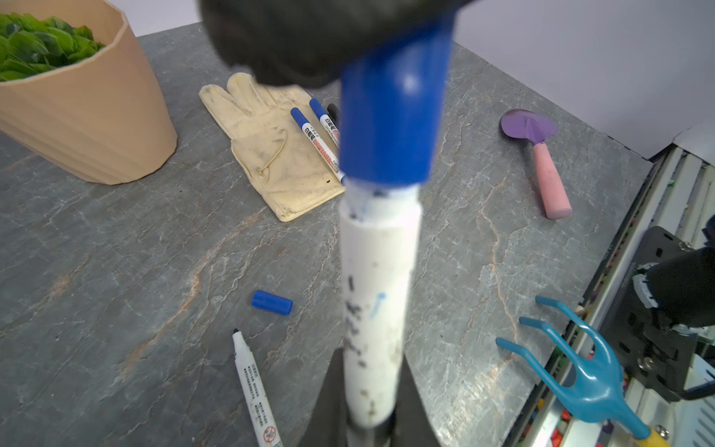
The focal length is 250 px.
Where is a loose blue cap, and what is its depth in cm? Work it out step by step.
Position in the image: (272, 302)
Opposite edges: (253, 297), (291, 309)
Size in pixels = sqrt((291 - 253)^2 + (309 - 297)^2) = 40 px
Real size: about 3.6 cm
Distance from the camera = focal length * real size / size in pixels = 250 * 3.6 / 40 = 22.5 cm
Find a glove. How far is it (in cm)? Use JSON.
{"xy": [266, 162], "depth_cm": 30.3}
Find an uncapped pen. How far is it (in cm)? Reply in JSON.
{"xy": [253, 390], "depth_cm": 19.1}
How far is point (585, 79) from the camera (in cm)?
42.6
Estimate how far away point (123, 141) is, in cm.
23.7
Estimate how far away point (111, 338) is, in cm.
20.9
